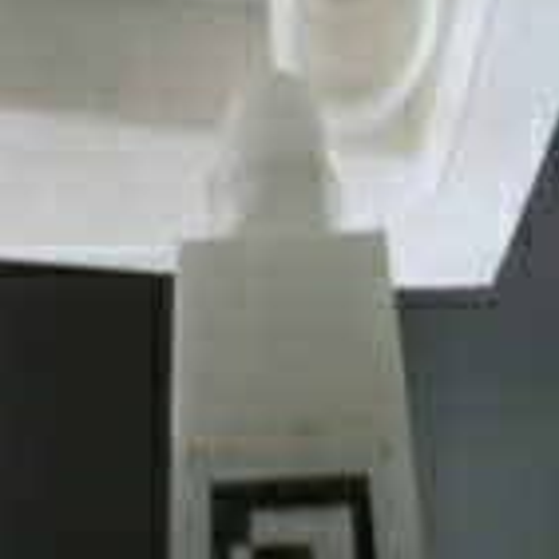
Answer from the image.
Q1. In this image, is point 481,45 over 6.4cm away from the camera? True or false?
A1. true

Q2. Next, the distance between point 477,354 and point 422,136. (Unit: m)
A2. approximately 0.100m

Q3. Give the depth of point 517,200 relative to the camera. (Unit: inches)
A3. approximately 5.9in

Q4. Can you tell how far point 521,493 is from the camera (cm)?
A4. approximately 27.1cm

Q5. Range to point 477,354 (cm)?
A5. approximately 22.6cm

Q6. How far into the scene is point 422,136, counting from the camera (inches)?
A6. approximately 5.5in

